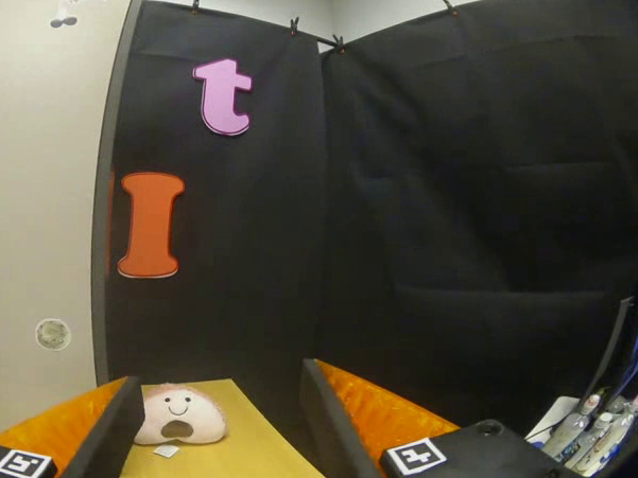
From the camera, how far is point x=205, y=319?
94.3 cm
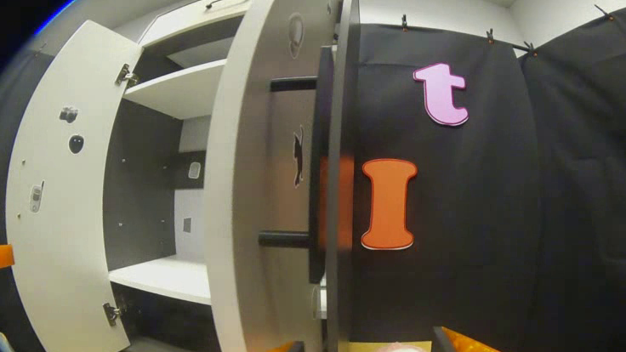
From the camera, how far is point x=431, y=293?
76.2 cm
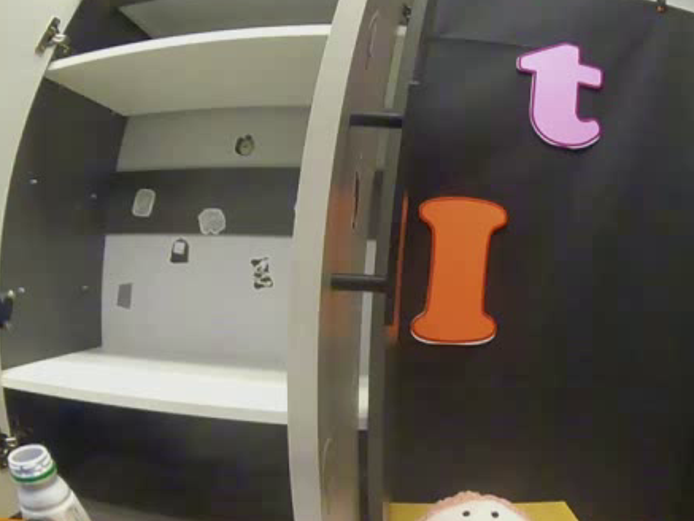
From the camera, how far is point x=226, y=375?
69.0 cm
